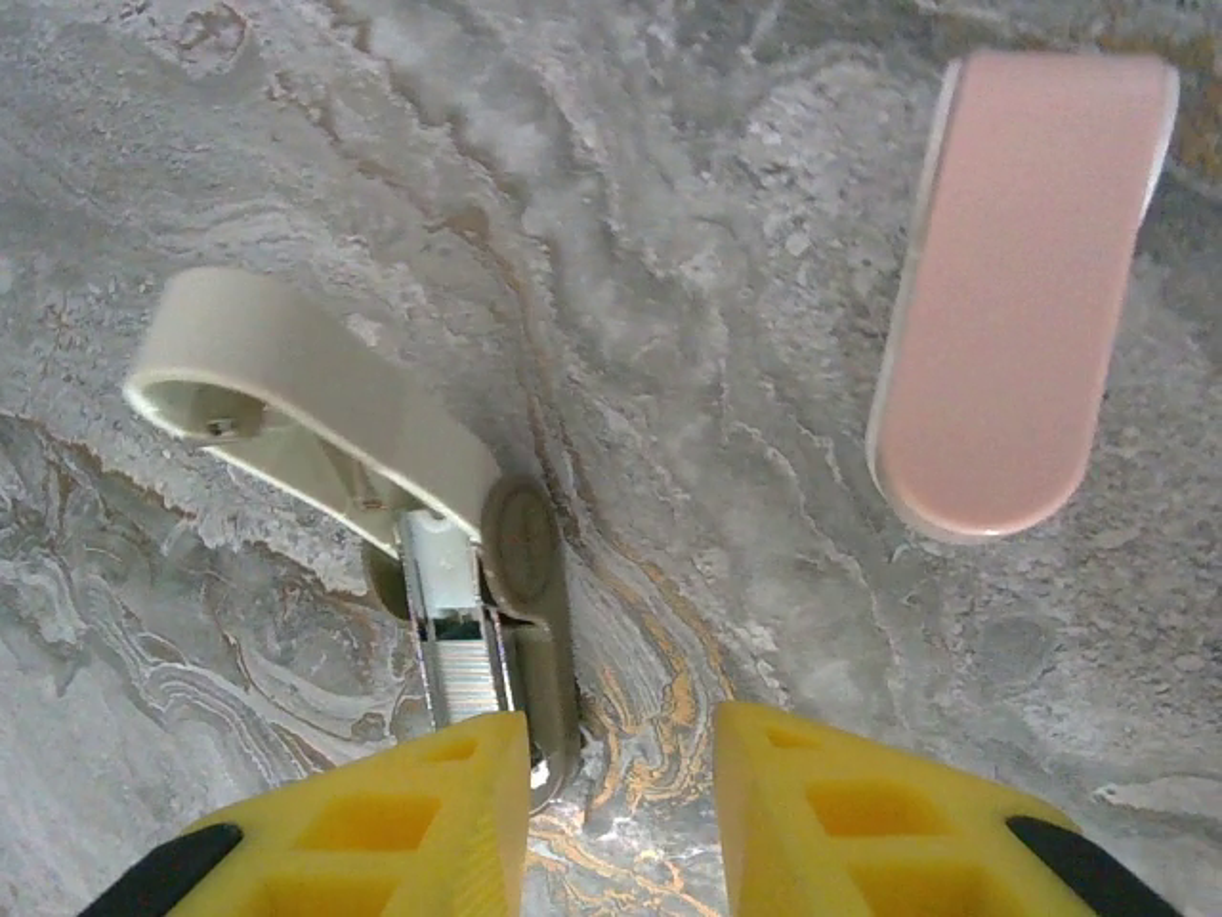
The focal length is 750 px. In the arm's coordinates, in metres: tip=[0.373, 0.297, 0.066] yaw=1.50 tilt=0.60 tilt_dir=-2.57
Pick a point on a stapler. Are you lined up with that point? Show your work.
Stapler: at (249, 373)
Going straight down, the gripper lands at: (715, 659)
Error right in the image ≈ -0.031 m
Error up in the image ≈ 0.045 m
Image right, in the arm's axes = (cos(yaw), sin(yaw)) = (cos(1.50), sin(1.50)) = (0.071, 0.997)
Image up, in the arm's axes = (-sin(yaw), cos(yaw)) = (-0.997, 0.071)
Move = error right * image right + error up * image up = -0.031 * (0.071, 0.997) + 0.045 * (-0.997, 0.071) = (-0.047, -0.028) m
Target = tip + move = (0.373, 0.297) + (-0.047, -0.028) = (0.326, 0.269) m
Length of the move = sqrt((-0.047)^2 + (-0.028)^2) = 0.055 m
Lined up (within 0.02 m)? 0.055 >= 0.02, so no
